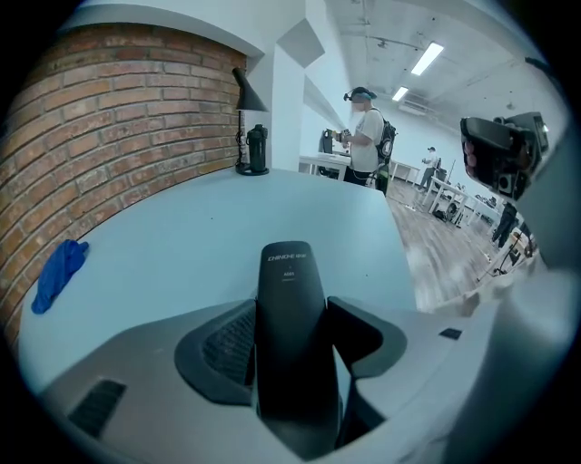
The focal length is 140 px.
### How far is the spot at <233, 266> from where the picture was taken? (in meters)
The camera is 0.196 metres from the spot at <233, 266>.

### Looking at this photo, what's the depth of the spot at <304, 214>? (in meters)
It's about 0.330 metres away.

### When you look at this photo, can you tell me which of the two, the spot at <172, 276> or the spot at <267, 220>, is positioned farther away from the camera that took it?
the spot at <267, 220>

### What's the distance from my viewpoint to the spot at <229, 166>? (in meters)
Maybe 0.715 metres.

### What's the distance between the spot at <229, 166> and the spot at <267, 220>? (in meters)
Best guess: 0.624 metres.

### Could you work out the distance between the spot at <384, 282> and the spot at <233, 266>? (in meters)
Close to 0.232 metres.

